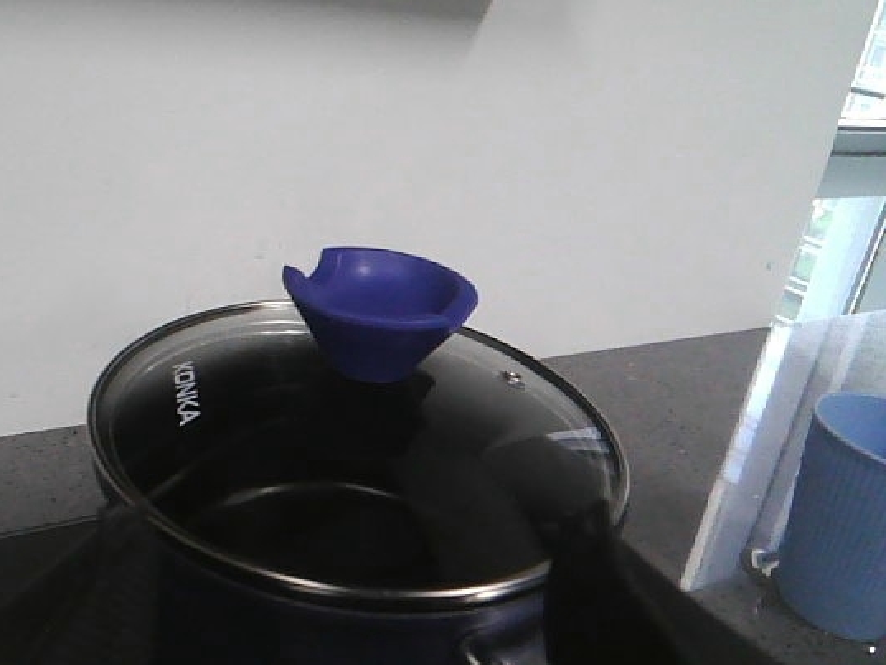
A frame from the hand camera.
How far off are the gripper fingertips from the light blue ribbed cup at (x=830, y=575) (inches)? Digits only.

15.1

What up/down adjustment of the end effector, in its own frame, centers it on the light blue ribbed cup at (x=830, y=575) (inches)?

7.2 down

